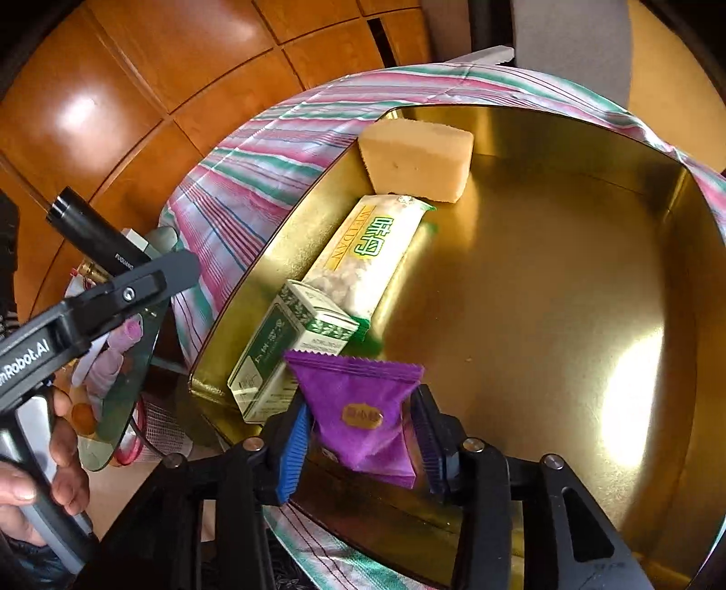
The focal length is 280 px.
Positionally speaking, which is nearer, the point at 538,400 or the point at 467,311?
the point at 538,400

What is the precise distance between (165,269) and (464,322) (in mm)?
151

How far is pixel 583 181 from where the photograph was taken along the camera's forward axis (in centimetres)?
15.4

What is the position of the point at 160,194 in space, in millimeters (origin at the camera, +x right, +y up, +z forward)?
(-530, 327, 543)

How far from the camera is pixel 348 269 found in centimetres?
15.6

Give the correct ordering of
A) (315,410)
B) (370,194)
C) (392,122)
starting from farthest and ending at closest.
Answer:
(370,194), (392,122), (315,410)

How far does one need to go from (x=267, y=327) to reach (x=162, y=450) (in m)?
0.81

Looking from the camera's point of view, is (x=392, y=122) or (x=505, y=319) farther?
(x=392, y=122)

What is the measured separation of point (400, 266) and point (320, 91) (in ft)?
1.90

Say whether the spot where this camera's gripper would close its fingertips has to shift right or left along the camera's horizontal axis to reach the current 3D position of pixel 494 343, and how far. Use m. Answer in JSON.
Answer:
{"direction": "right", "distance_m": 0.068}

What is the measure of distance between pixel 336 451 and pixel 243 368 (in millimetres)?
67

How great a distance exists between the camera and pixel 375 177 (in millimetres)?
199

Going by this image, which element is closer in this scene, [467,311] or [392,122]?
[467,311]

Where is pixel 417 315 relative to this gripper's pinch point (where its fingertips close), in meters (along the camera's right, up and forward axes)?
(0.030, 0.038, 0.027)

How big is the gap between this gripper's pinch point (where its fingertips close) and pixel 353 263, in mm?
73

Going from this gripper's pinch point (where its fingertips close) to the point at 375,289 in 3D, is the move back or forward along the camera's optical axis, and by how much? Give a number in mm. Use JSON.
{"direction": "forward", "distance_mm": 23}

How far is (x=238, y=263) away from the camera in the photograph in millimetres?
234

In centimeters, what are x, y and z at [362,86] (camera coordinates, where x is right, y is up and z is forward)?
(0.1, 45.0, 40.4)

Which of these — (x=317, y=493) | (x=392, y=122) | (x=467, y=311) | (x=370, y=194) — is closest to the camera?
(x=317, y=493)

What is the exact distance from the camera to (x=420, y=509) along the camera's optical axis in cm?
10.6

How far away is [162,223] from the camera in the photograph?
0.42 m

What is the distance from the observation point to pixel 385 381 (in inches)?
3.77

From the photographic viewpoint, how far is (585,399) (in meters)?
0.10

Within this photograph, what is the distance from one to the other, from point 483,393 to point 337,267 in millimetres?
104

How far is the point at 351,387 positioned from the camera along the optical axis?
0.10m

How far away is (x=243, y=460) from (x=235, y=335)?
0.287 ft

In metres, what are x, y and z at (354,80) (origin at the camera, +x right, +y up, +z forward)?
(-0.016, 0.512, 0.439)
